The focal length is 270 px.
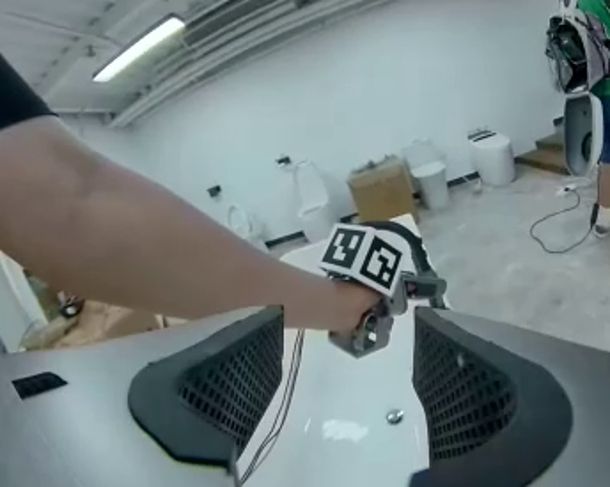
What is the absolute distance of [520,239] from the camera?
150.6 cm

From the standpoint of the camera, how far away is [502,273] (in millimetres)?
1361

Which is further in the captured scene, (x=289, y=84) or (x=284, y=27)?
(x=289, y=84)

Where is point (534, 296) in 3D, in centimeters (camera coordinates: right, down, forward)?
(113.7, 33.3, 109.3)

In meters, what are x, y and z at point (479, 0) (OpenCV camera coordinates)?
(2.091, -2.906, 1.971)

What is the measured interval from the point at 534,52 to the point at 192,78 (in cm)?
450.3

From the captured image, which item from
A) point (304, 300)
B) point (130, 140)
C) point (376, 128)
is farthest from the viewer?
point (130, 140)

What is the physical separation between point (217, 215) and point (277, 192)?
1.05 metres

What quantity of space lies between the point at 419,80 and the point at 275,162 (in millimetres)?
2119

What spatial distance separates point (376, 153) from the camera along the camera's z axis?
3.08 meters

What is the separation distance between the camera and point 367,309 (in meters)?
0.34

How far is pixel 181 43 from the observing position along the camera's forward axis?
2645mm

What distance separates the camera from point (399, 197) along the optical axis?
2457 mm

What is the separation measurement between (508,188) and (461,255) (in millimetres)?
1240

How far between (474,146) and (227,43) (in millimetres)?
3128

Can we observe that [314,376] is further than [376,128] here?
No

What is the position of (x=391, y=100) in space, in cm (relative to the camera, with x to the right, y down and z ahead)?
(101.4, -170.6, 278.3)

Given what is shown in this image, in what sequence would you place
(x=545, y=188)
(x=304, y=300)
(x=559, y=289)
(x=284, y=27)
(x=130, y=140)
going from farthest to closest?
(x=130, y=140) > (x=284, y=27) > (x=545, y=188) > (x=559, y=289) > (x=304, y=300)

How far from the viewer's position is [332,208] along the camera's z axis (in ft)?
10.48

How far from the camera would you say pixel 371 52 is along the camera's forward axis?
2600mm

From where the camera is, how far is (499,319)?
1129mm

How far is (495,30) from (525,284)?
3154 mm

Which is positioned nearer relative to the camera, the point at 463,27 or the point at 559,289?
the point at 559,289
